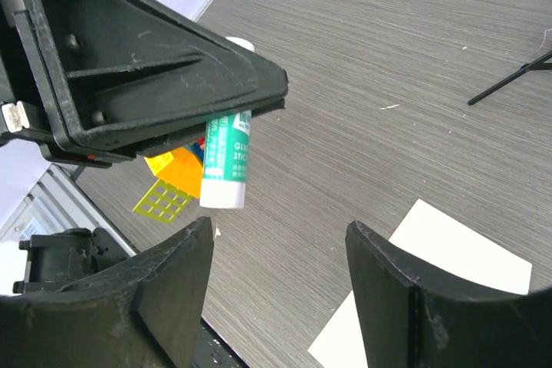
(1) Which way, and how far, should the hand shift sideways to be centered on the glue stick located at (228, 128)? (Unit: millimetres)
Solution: 20 millimeters to the left.
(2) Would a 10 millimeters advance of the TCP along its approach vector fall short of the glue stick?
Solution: Yes.
